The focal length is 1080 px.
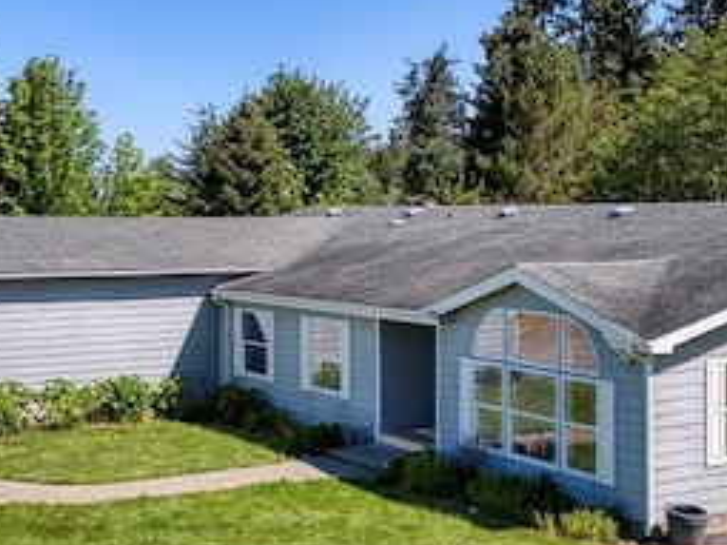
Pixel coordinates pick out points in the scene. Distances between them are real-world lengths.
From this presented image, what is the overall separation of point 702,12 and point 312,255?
35987 millimetres

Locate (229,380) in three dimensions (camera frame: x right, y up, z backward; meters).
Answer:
(-2.43, -1.99, -19.76)

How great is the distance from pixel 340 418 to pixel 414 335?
170 cm

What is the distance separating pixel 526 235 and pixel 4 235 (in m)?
9.22

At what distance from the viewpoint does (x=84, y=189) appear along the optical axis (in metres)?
46.6

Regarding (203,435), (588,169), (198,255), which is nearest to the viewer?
(203,435)

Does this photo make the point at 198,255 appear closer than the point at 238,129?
Yes

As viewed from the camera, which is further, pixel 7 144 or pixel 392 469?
pixel 7 144

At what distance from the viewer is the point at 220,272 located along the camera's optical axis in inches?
784

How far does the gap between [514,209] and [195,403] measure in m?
7.04

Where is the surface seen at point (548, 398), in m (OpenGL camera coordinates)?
(2.12, -1.44, -12.22)

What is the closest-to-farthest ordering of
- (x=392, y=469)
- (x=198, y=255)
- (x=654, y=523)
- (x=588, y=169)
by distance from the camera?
1. (x=654, y=523)
2. (x=392, y=469)
3. (x=198, y=255)
4. (x=588, y=169)

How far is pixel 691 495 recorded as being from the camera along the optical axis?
11142 millimetres

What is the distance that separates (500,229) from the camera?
62.6ft

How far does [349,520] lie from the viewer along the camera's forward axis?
11.6 metres

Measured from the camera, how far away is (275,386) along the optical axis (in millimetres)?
18339

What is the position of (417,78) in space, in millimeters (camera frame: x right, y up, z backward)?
(3285, 11531, -65173)

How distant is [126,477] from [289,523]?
3200 mm

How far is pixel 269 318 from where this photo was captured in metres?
18.7

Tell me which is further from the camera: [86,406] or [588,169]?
[588,169]

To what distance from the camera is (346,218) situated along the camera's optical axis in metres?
24.3

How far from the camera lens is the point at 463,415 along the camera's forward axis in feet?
44.2

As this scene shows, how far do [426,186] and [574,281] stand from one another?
124 feet
